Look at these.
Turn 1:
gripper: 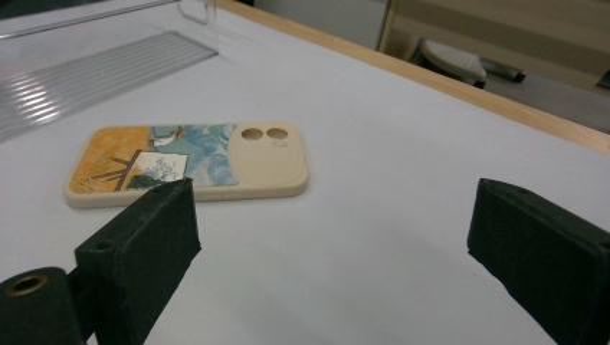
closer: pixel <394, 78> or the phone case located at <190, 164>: phone case located at <190, 164>
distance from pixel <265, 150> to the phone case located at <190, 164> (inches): 2.3
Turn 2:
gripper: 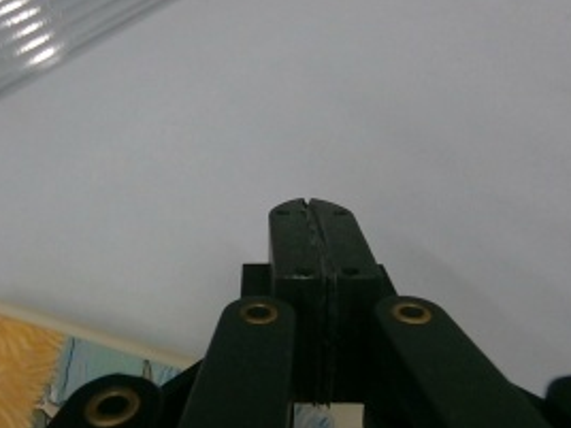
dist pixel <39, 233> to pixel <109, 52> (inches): 3.5
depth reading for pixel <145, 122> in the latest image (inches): 6.9
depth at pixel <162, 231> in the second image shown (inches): 5.9
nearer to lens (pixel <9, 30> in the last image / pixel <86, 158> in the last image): pixel <86, 158> in the last image
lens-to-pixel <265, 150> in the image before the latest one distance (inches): 9.8
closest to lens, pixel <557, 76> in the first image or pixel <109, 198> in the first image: pixel <109, 198> in the first image
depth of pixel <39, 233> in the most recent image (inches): 5.9
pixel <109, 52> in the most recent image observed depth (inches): 7.7
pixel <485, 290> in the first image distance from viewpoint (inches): 7.6
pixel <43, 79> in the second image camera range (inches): 7.3
